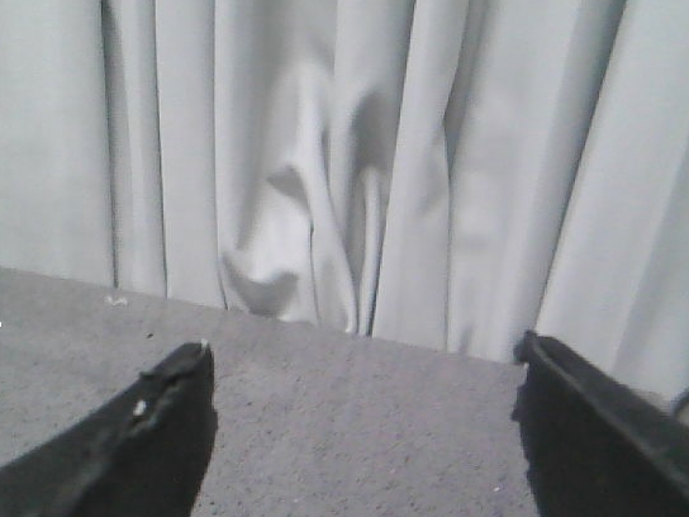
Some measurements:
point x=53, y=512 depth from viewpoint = 6.4 centimeters
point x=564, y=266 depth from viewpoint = 58.6 centimeters
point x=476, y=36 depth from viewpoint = 56.2 centimeters
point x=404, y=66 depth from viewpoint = 56.3 centimeters
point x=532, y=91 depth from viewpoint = 54.7 centimeters
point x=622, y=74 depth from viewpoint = 52.2 centimeters
